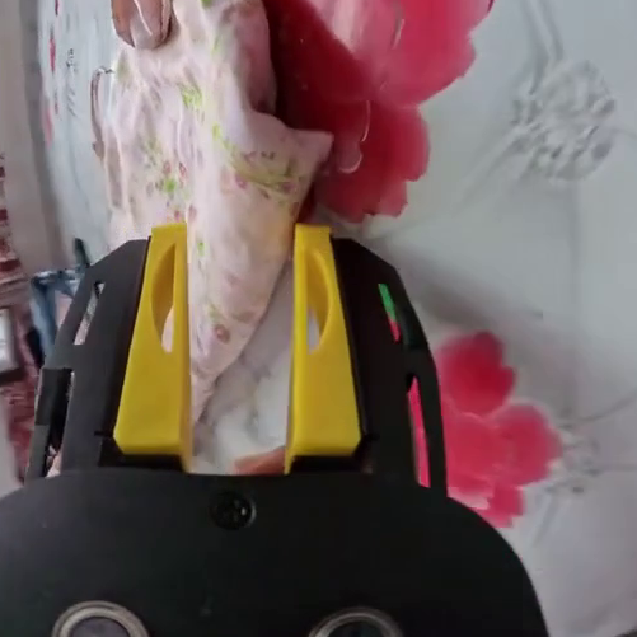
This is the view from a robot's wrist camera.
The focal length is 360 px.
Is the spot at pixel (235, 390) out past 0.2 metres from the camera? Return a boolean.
true
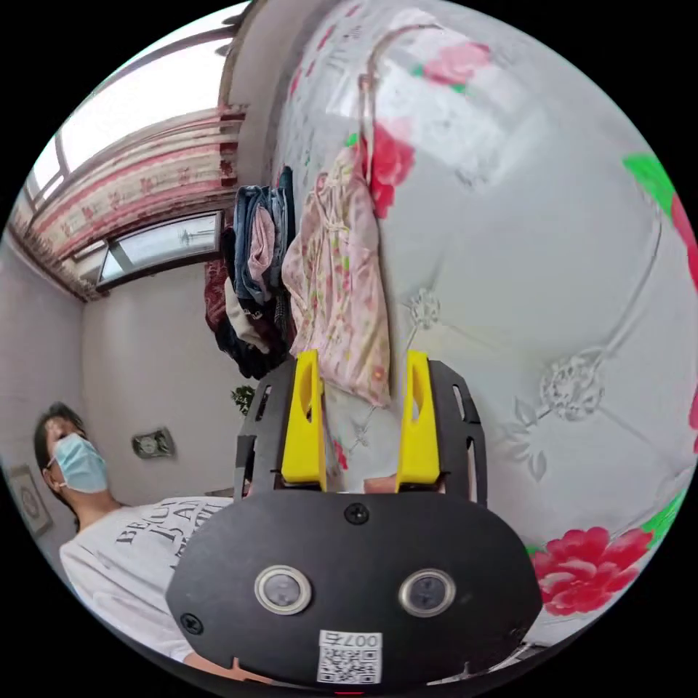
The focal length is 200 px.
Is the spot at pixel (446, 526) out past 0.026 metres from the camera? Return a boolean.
true
